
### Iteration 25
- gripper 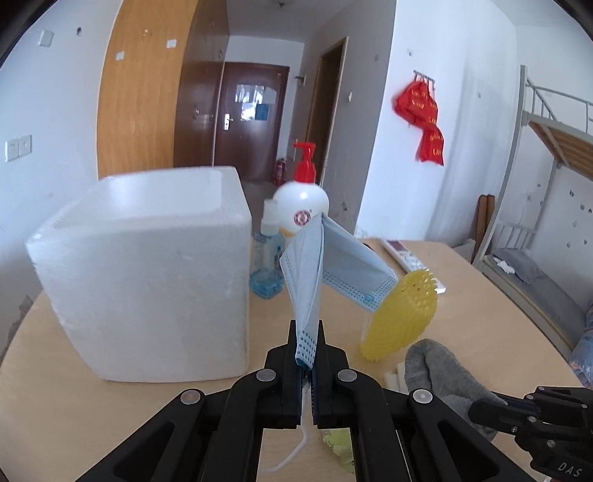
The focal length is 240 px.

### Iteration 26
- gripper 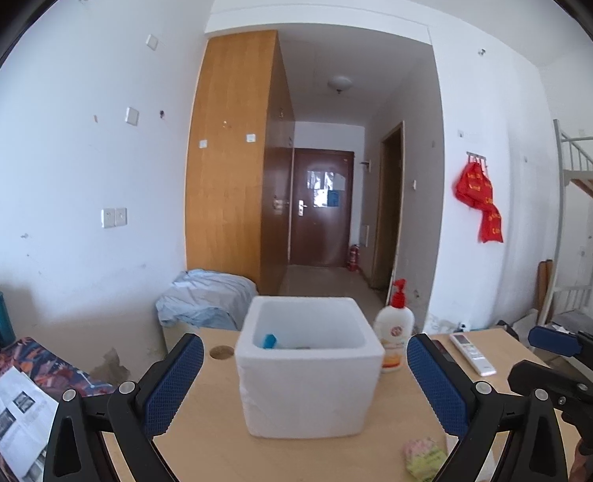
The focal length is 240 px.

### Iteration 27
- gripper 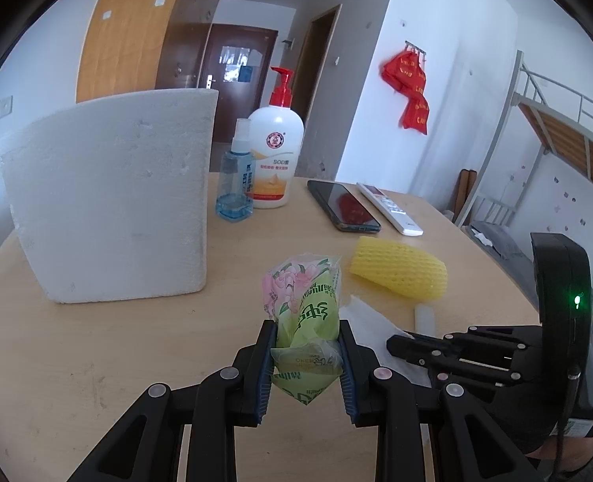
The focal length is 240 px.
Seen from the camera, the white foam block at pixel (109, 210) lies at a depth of 0.124 metres.
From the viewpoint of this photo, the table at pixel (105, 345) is 0.131 metres away.
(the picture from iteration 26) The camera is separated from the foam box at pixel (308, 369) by 0.243 metres.
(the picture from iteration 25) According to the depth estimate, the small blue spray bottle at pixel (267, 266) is 0.312 metres from the camera.
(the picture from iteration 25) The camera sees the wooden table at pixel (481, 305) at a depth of 0.357 metres.
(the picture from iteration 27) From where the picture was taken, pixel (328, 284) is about 0.115 metres away.
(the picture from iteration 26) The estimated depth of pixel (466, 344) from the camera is 0.461 metres.
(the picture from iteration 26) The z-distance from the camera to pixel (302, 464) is 0.219 metres.
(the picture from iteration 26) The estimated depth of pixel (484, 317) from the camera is 1.583 metres.
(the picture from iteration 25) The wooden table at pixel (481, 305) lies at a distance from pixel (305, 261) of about 0.439 metres.
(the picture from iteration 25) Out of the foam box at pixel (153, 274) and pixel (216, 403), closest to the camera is pixel (216, 403).
